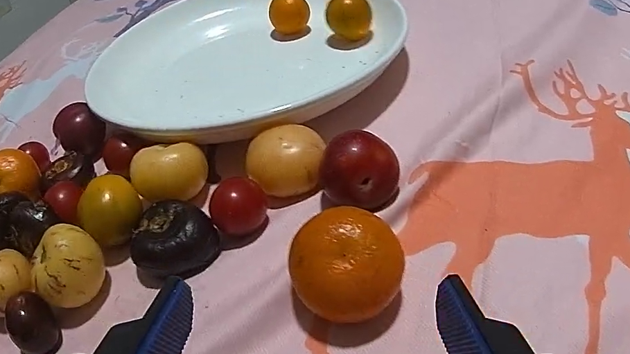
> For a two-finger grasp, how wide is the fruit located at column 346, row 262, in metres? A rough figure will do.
I'd say 0.04 m.
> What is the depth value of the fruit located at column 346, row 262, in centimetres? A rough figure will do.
Maybe 15 cm.
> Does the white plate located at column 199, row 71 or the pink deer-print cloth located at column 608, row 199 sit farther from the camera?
I think the white plate.
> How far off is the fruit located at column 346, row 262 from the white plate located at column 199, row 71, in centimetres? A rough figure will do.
Somewhere around 24 cm.
